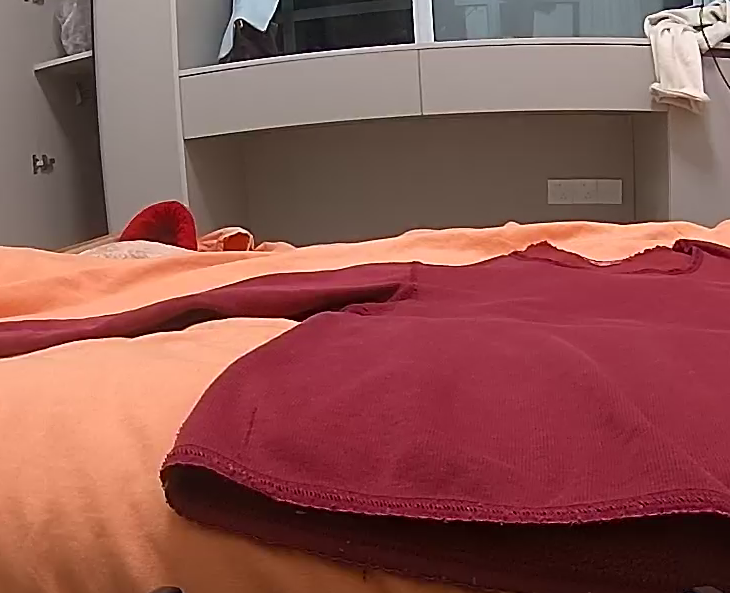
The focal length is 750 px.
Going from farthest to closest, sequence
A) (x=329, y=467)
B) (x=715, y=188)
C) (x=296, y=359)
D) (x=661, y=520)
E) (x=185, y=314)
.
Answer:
(x=715, y=188) > (x=185, y=314) > (x=296, y=359) > (x=329, y=467) > (x=661, y=520)

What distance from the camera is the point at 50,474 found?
0.775 feet

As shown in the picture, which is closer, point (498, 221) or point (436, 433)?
point (436, 433)

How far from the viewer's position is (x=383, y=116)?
1965mm

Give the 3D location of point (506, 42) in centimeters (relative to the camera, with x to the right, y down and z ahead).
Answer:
(35.5, -68.0, 187.8)

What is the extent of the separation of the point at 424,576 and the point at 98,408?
0.443ft

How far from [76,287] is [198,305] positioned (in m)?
0.222

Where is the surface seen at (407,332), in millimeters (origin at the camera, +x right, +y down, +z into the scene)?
(18, 15, 323)

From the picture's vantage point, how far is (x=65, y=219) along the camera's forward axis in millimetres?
2237

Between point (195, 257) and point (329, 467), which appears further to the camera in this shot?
point (195, 257)

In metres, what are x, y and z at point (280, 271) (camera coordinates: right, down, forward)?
(-0.076, -0.023, 0.674)

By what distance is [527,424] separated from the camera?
237 millimetres

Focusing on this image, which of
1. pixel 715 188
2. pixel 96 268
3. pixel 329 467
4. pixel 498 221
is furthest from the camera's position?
pixel 498 221

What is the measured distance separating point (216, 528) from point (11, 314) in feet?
1.520

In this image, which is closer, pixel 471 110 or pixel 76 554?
pixel 76 554

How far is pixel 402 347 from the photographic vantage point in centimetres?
29.9

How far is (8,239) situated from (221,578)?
2028 mm

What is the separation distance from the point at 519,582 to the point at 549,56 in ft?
6.141

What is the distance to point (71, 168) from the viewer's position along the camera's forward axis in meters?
2.265

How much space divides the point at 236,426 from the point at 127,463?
3.9 cm

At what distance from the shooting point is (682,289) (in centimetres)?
50.8

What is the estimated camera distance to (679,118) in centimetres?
184.3

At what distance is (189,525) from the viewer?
219mm
